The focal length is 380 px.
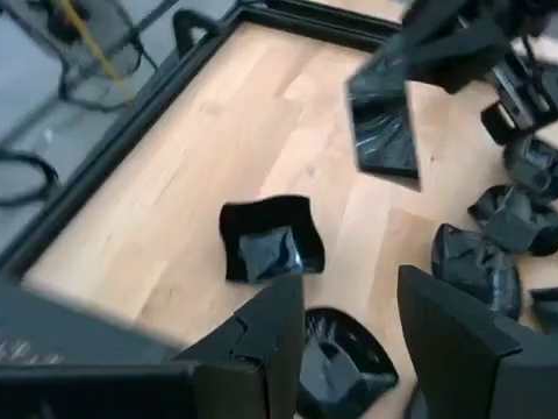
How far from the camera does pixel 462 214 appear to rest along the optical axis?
397mm

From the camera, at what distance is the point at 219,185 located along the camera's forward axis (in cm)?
41.8

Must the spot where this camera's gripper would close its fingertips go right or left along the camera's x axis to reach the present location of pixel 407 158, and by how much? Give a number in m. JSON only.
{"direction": "right", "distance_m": 0.054}

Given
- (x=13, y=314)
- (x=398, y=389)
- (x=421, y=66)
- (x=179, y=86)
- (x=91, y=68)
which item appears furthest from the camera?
(x=91, y=68)

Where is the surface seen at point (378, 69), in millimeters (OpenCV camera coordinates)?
(62, -87, 229)

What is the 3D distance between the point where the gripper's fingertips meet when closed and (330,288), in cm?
24.8

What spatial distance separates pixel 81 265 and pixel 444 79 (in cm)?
34.8

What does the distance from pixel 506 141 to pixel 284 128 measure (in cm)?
26.4

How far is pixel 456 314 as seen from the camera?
0.069m

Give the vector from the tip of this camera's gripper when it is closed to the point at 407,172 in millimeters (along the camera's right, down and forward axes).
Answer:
(54, -41, 103)

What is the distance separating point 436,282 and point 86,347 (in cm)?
15.2

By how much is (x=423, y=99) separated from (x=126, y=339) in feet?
1.580

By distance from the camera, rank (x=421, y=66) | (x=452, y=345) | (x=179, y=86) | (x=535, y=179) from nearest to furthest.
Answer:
(x=452, y=345) < (x=421, y=66) < (x=535, y=179) < (x=179, y=86)

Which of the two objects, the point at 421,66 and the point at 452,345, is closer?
the point at 452,345

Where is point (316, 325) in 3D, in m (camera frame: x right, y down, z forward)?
(0.032, 0.095, 0.308)

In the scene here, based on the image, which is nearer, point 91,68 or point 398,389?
point 398,389

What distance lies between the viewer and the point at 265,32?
595 mm

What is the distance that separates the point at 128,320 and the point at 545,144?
0.496 meters

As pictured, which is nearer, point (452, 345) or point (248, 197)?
point (452, 345)

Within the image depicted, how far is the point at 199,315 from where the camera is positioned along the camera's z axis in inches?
13.14

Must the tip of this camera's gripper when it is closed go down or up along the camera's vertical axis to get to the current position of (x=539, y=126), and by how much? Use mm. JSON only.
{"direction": "up", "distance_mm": 78}

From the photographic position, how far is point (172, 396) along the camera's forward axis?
3.6 centimetres

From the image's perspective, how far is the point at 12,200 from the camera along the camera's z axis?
138.7cm

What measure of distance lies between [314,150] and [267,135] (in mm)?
61

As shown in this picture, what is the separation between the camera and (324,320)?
0.309 meters

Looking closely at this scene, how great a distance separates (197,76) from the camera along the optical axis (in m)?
0.527

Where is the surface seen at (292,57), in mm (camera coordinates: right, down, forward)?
(21, -225, 558)
